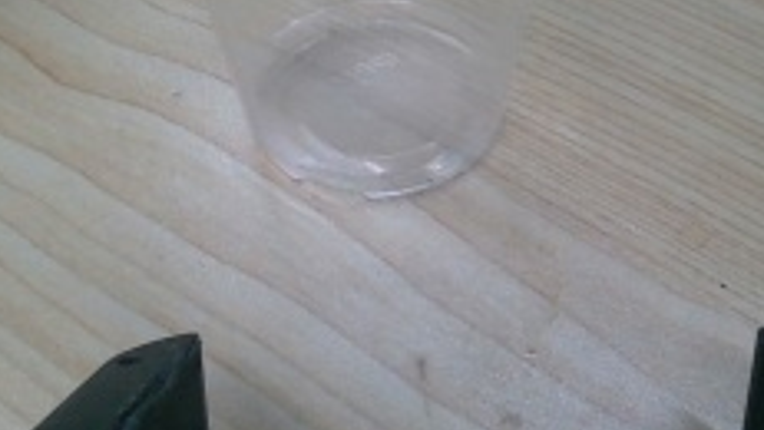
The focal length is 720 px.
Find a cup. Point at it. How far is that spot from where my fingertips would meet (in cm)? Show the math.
Where the fingertips would meet: pixel (469, 362), depth ≈ 11.2 cm
Cup: pixel (368, 14), depth ≈ 9.8 cm
Forward = object depth − fingertip depth = 9.8 − 11.2 = -1.4 cm
Right of the fingertips ≈ -1.5 cm
Down from the fingertips ≈ -4.8 cm
Straight-line distance = √(forward² + right² + down²) = √((-1.4)² + (-1.5)² + (-4.8)²) = 5.2 cm
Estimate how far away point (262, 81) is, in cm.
11.2
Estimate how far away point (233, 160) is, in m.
0.132
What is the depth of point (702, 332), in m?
0.114
